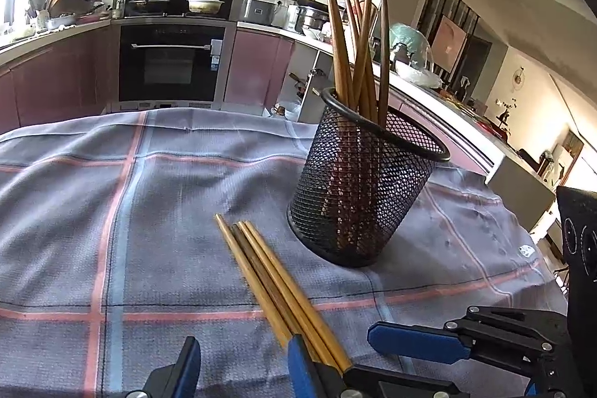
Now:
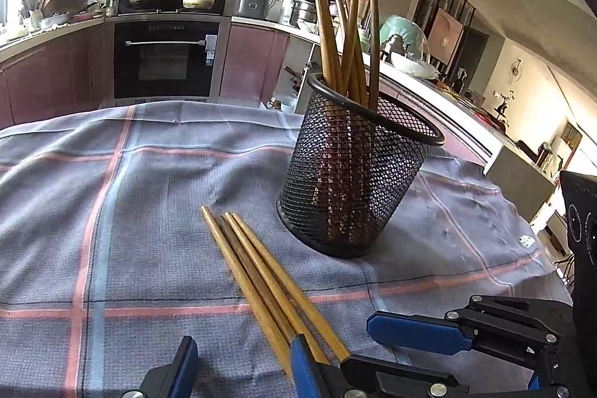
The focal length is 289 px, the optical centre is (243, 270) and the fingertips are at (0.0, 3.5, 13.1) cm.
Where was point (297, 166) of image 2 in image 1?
[308, 178]
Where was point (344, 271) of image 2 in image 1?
[352, 279]
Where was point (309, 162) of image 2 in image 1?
[321, 175]
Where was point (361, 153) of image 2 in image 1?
[370, 166]
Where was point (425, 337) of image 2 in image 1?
[425, 347]
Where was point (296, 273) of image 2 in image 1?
[307, 281]
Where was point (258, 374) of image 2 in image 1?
[272, 377]
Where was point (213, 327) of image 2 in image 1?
[229, 331]
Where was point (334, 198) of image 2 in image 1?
[343, 209]
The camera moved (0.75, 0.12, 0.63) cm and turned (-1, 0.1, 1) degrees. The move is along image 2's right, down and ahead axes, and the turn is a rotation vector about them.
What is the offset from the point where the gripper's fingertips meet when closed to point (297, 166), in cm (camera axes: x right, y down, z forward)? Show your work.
Match in image 1: (308, 178)
Lens distortion: small
Without the rotation = (308, 178) rotated by (1, -0.1, -1) degrees = (306, 171)
Shift in x = 306 - 297 = 9 px, too small to triangulate
Estimated depth: about 16.7 cm
Right of the camera: about 3.3 cm
Down from the camera: about -6.3 cm
Offset = (right, down, depth) - fingertips = (3.3, -6.3, 16.7) - (0.0, 3.5, 13.1) = (3.3, -9.8, 3.6) cm
If I closed now, would that point be between the fingertips? no
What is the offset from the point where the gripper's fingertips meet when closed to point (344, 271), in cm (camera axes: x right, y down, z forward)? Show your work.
Match in image 1: (352, 279)
Lens distortion: small
Without the rotation = (352, 279) rotated by (1, -0.1, -1) degrees = (351, 272)
Shift in x = 351 - 344 = 7 px, too small to triangulate
Estimated depth: about 17.2 cm
Right of the camera: about 6.3 cm
Down from the camera: about 0.1 cm
Offset = (right, down, depth) - fingertips = (6.3, 0.1, 17.2) - (0.0, 3.5, 13.1) = (6.3, -3.4, 4.1) cm
If I closed now, would that point be between the fingertips? no
